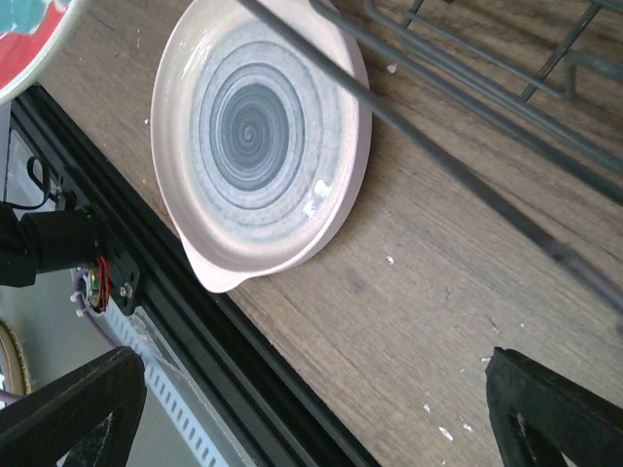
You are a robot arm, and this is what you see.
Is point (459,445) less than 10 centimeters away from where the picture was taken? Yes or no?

No

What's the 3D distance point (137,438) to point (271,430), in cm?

23.0

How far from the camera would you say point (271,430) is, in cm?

29.2

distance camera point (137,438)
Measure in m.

0.429

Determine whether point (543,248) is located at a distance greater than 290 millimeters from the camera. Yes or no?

No

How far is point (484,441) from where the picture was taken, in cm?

19.3

